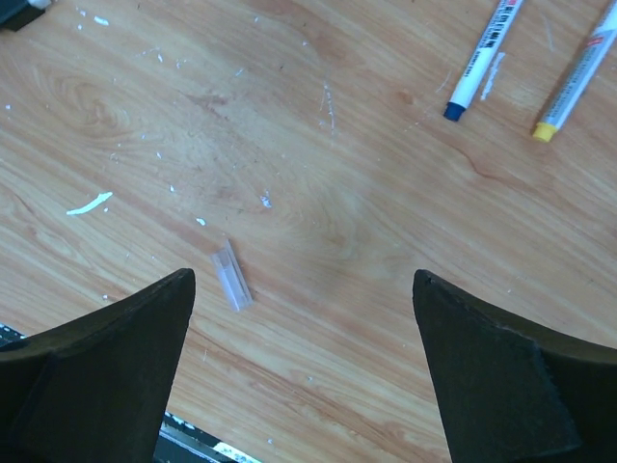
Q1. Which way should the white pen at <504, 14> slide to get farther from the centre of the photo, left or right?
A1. Right.

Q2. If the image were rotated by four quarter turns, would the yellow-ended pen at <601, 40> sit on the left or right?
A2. Right.

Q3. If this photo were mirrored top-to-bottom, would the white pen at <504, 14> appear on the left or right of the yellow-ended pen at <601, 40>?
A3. Left.

